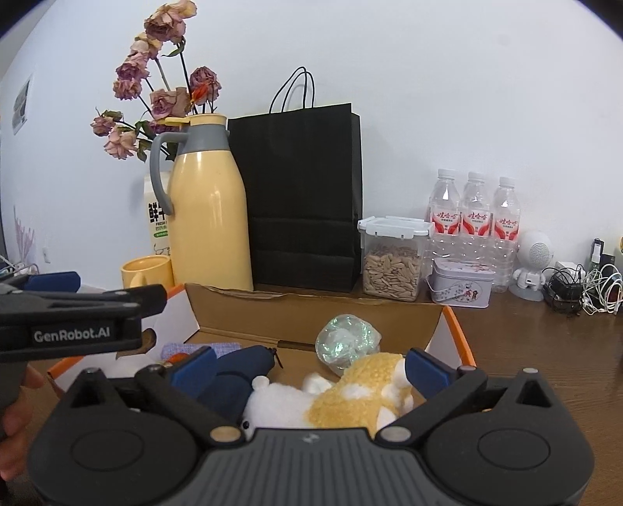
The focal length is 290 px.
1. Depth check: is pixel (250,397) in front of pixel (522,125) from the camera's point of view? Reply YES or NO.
YES
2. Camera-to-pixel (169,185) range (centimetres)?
39.7
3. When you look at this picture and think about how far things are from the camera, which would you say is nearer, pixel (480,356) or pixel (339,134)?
pixel (480,356)
